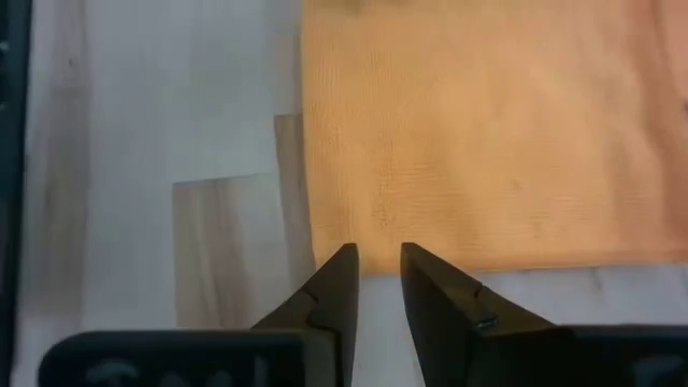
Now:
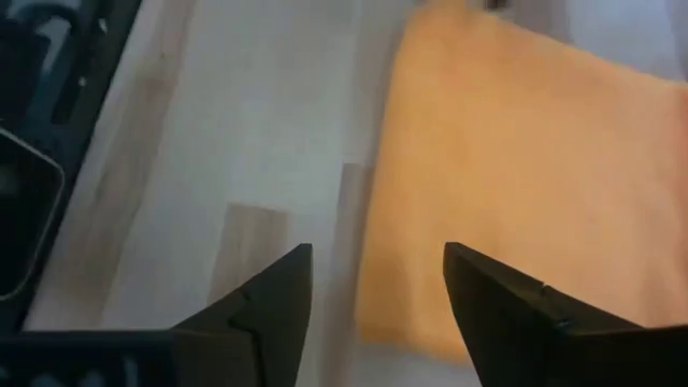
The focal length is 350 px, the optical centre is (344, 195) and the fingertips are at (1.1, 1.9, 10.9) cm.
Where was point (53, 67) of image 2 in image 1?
out of view
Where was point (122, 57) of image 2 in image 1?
[29, 73]
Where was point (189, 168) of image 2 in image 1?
[125, 161]
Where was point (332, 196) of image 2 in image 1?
[269, 150]
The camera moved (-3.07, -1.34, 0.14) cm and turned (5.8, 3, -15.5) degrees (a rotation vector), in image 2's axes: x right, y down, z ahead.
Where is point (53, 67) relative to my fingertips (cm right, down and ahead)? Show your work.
In image 1: out of view, so can't triangulate
Depth by eye ≈ 12.5 cm
Right of the camera = (x - centre x) · depth / focal length = (53 - 344) · 12.5 / 350 = -10.4 cm
Down from the camera = (y - centre y) · depth / focal length = (67 - 195) · 12.5 / 350 = -4.6 cm
Offset = (right, down, depth) - fingertips = (-10.4, -4.6, 12.5) - (1.1, 1.9, 10.9) = (-11.5, -6.5, 1.6) cm
Would the fingertips close on that exact spot? no
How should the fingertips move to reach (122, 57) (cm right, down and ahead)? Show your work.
In image 1: (29, 73)
Lens distortion: small
Corrected for the turn = (29, 73) rotated by (-5.8, -3, 15.5) degrees = (49, 25)
Shift in x = 49 - 122 = -73 px
Pixels from centre = 49 - 344 = -295 px
Depth = (focal length · move right - pixels from centre · move ahead) / shift = (350 · (-3.07) - (-295) · 0.14) / (-73) = (-1074.5 - (-41.3)) / (-73) = -1033.2 / (-73) = 14.2 cm
Right of the camera ≈ -9.2 cm
Down from the camera ≈ -5.6 cm
Offset = (right, down, depth) - fingertips = (-9.2, -5.6, 14.2) - (1.1, 1.9, 10.9) = (-10.3, -7.5, 3.3) cm
Would the fingertips close on that exact spot? no
